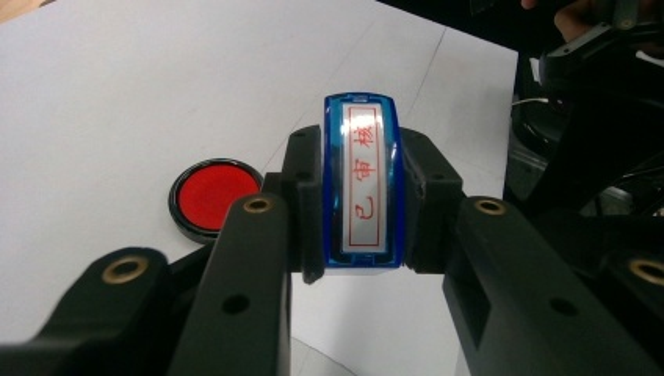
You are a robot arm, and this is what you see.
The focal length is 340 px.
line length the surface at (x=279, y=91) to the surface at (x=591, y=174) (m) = 0.36
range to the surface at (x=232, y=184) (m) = 0.25
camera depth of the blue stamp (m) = 0.08
